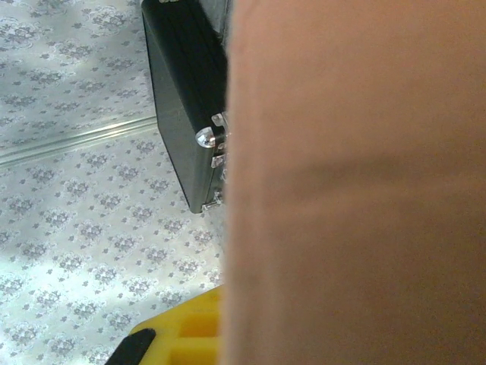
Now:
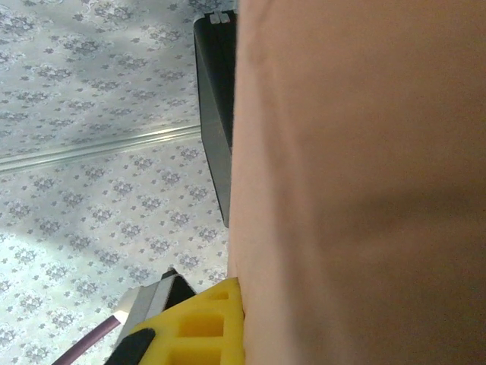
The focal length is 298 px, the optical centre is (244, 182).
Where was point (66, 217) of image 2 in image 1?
[15, 225]
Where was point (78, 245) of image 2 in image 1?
[33, 253]
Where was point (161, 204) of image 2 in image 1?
[121, 201]
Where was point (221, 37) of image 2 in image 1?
[173, 19]
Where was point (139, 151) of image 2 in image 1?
[91, 148]
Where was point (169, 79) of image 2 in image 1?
[117, 68]
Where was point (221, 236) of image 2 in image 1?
[187, 226]
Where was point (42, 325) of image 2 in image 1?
[0, 346]
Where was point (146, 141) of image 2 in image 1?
[97, 137]
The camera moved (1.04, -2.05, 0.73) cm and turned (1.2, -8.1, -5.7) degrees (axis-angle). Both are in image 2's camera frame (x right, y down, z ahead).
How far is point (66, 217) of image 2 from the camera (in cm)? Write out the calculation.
Same point in image 1: (15, 225)
Lens distortion: small
Without the rotation = (15, 225) rotated by (-1.2, 8.1, 5.7) degrees = (72, 208)
Disparity in y = 208 - 217 = -9 px, too small to triangulate
Depth ≈ 76.7 cm
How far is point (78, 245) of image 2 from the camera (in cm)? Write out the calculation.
Same point in image 1: (33, 253)
Lens distortion: small
Without the rotation = (33, 253) rotated by (-1.2, 8.1, 5.7) degrees = (84, 236)
Disparity in y = 236 - 245 = -9 px, too small to triangulate
Depth ≈ 75.7 cm
